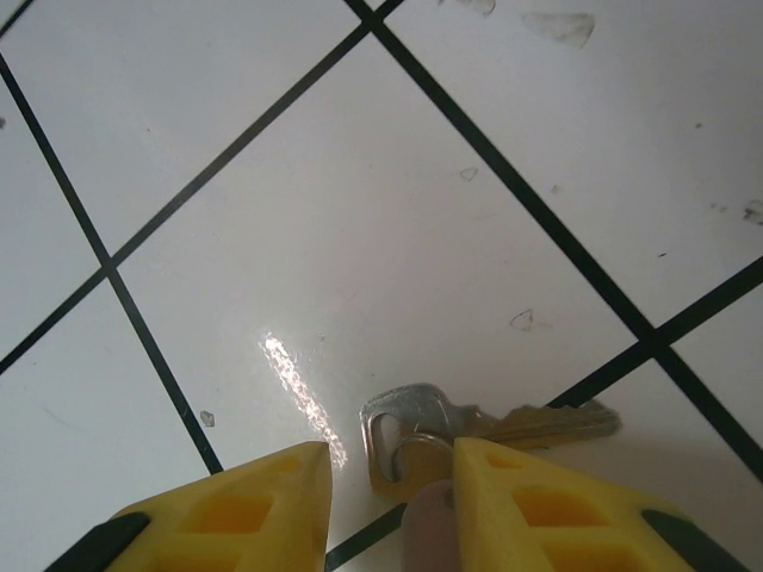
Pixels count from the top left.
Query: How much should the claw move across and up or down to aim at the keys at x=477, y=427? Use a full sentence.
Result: Relative to where the gripper currently aims, the keys at x=477, y=427 lie 1.8 cm to the right and 0.1 cm up.
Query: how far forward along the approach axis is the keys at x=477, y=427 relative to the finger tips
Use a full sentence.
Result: To be level with the keys at x=477, y=427, the gripper must still advance 0.9 cm.
